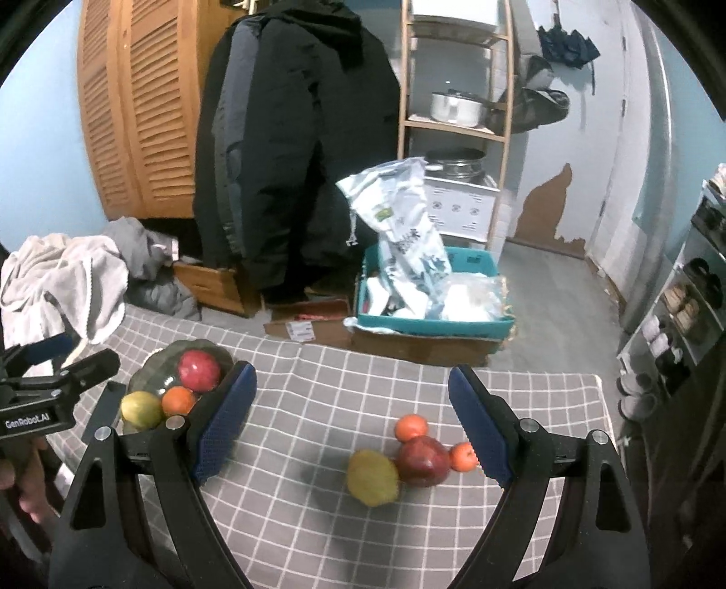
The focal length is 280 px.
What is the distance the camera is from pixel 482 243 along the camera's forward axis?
74.2 centimetres

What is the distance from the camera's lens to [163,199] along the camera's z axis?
0.76m

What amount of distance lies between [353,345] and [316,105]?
55.5cm

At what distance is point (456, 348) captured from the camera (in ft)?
1.95

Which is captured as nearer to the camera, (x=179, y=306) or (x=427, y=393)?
(x=427, y=393)

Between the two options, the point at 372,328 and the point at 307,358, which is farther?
the point at 372,328

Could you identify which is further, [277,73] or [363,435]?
[277,73]

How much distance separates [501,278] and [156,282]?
3.599ft

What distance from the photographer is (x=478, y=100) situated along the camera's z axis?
57.5cm

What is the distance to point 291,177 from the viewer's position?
0.55m

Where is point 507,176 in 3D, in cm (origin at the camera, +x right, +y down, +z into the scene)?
(60.0, -45.0, 88.6)

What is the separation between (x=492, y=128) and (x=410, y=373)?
2.476ft

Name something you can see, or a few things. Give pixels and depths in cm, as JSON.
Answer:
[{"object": "yellow-green fruit", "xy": [373, 477], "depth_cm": 27.4}, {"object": "red apple", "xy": [424, 460], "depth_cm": 27.9}, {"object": "checked counter", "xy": [318, 408], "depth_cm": 39.0}]

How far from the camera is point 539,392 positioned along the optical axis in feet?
1.24

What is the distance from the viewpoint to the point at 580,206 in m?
1.21

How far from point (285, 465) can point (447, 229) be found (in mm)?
697

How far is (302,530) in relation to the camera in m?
0.25

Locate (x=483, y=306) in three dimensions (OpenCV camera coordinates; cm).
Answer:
(29.4, 2.9, 57.5)
